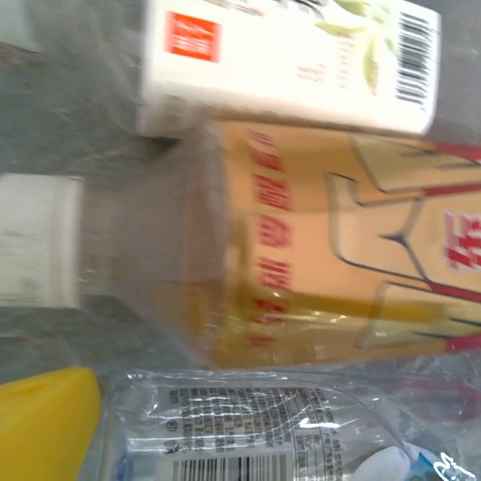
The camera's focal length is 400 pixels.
- L/R of the amber bottle at column 374, row 261 w.r.t. gripper: right
- Up/down to aim the gripper at the white-labelled bottle at column 294, row 60 (camera frame): up
- the white-labelled bottle at column 294, row 60 ahead of fingertips along the tool axis: 40 mm
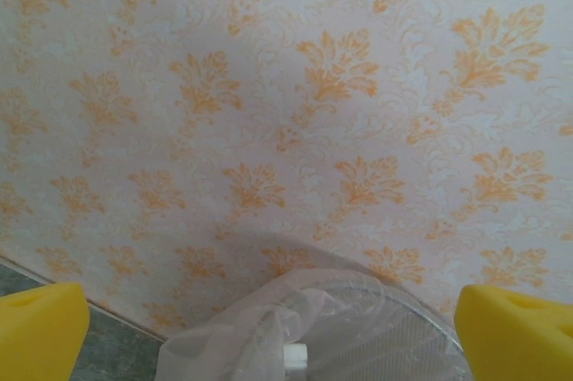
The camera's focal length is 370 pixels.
- L/R of the white cap at column 295, row 355 w.r.t. gripper: right
- Up/down to aim the gripper at the white cap at column 295, row 355 (camera frame): down
- the white cap at column 295, row 355 ahead of fingertips along the tool axis: 127 mm
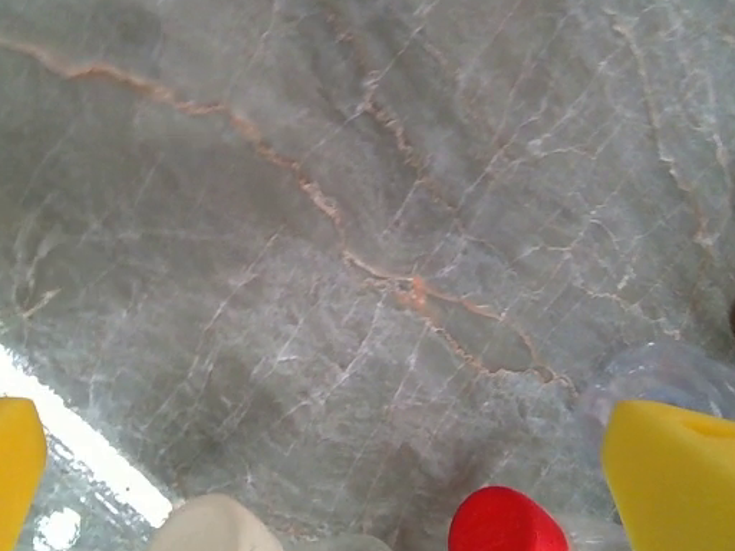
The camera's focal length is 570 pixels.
- L/R of the white cap at column 214, row 537 w.r.t. gripper: left
- Up/down to aim the gripper at the red cap at column 508, row 534 (camera frame): down
- the white cap at column 214, row 537 ahead of fingertips along the tool axis: 10 mm
